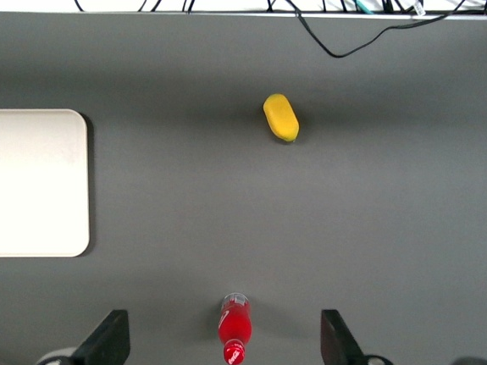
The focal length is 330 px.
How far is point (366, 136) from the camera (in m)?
0.60
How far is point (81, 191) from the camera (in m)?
0.59
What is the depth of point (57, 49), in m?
0.58
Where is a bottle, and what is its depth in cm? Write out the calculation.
Pixel: (235, 323)
Edges: (218, 329), (251, 329)
Apparent size = 251 - 218 = 33 px
Real size: about 4.8 cm
Depth = focal length * real size / apparent size = 330 * 4.8 / 33 = 48.0 cm
